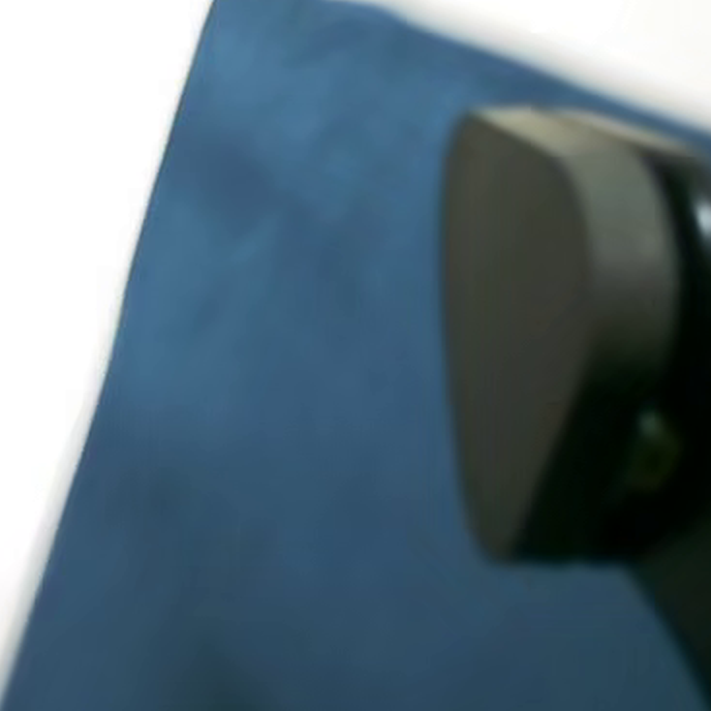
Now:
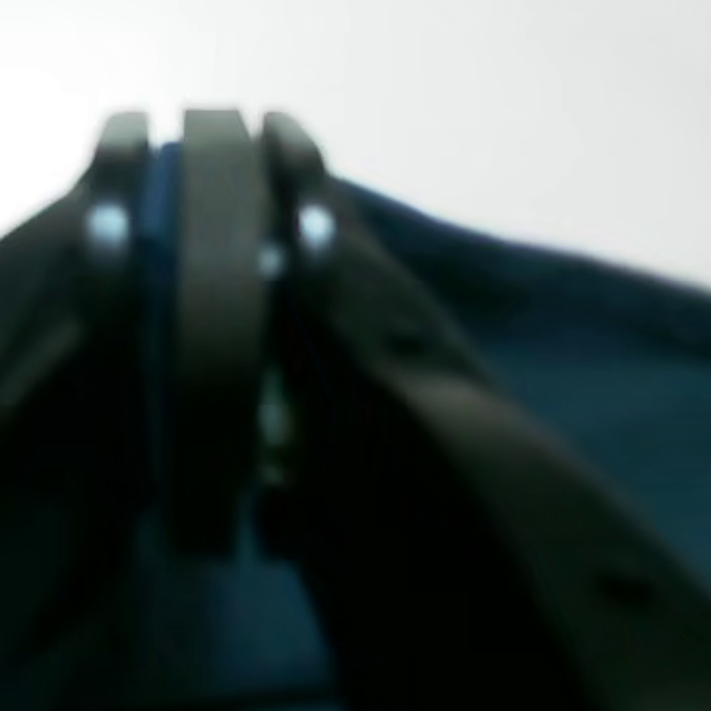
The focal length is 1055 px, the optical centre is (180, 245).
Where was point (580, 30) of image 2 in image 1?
out of view
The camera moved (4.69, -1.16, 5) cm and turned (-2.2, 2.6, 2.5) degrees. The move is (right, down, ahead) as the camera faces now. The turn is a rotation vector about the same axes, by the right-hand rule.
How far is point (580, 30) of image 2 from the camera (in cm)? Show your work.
In image 1: out of view, so can't triangulate
Depth ~ 22.6 cm
